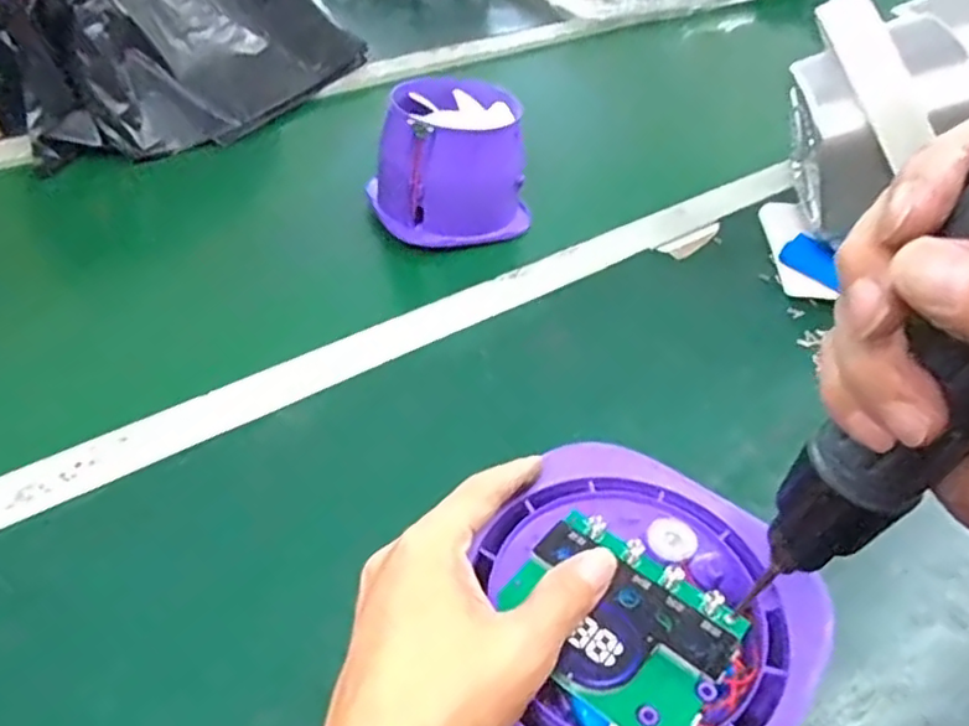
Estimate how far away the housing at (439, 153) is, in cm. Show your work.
Edges: (449, 77), (449, 248)
Actual span ~ 15.4 cm
Span in the image = 248 - 77 = 171 px
Focal length ~ 740 px
Distance = focal length * actual span / span in the image = 740 * 15.4 / 171 = 66.6 cm
